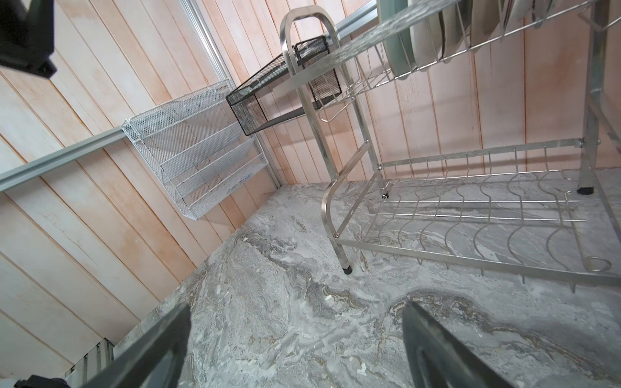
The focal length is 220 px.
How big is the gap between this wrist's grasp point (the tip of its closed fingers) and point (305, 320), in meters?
0.325

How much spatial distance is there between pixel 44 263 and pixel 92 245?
0.095 m

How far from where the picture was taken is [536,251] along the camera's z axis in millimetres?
303

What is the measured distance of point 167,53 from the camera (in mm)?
721

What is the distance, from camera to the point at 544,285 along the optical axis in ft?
0.886

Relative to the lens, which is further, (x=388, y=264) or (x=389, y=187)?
(x=389, y=187)

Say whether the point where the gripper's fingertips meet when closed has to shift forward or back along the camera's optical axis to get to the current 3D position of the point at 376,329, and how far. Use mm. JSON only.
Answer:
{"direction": "forward", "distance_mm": 218}

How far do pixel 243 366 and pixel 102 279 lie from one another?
541mm

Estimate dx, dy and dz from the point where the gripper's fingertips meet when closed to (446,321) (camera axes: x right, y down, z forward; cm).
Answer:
(19.5, 10.8, 18.9)

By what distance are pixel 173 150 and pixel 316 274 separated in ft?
1.781

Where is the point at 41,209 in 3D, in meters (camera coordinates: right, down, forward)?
(-0.644, 0.042, 0.545)

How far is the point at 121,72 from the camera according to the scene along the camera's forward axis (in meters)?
0.643

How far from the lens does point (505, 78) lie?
40.3 centimetres

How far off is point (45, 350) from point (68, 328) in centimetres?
5.5

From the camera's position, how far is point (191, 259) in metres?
0.786

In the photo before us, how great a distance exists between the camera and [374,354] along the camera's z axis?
0.291 m

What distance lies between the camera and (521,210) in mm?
357

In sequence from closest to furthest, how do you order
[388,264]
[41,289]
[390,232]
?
[388,264]
[390,232]
[41,289]

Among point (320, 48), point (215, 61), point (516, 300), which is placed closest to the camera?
point (516, 300)

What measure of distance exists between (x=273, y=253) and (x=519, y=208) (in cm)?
50.6

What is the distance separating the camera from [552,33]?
0.347 metres

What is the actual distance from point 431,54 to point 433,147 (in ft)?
1.232

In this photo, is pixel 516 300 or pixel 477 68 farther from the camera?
pixel 477 68

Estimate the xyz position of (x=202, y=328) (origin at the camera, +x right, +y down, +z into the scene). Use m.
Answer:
(-0.208, 0.280, 0.473)

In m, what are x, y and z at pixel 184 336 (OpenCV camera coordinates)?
(-0.041, 0.049, 0.079)

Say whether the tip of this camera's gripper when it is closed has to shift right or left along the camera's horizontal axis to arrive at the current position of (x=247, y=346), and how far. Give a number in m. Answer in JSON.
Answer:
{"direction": "left", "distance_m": 0.091}
